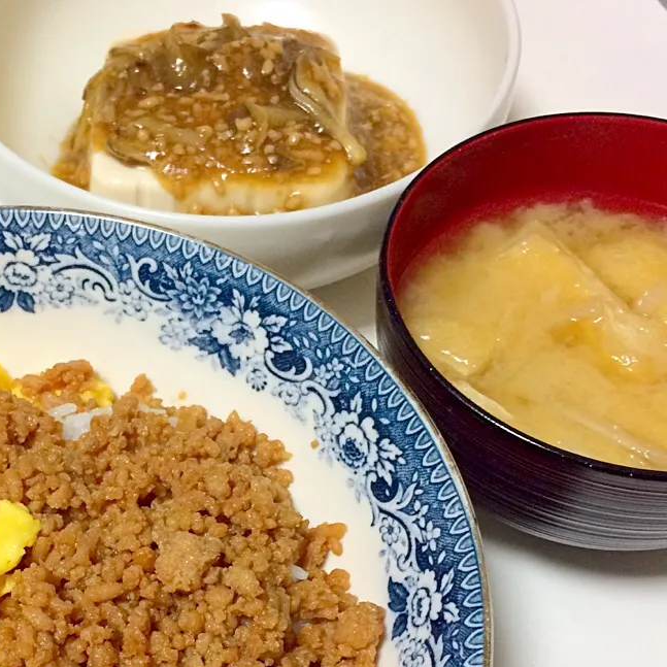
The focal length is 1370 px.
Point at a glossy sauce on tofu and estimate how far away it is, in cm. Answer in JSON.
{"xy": [241, 121], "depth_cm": 39.6}
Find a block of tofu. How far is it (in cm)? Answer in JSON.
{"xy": [220, 190], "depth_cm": 38.7}
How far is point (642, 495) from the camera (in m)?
0.314
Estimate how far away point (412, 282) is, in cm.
36.5
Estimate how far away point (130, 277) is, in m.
0.364
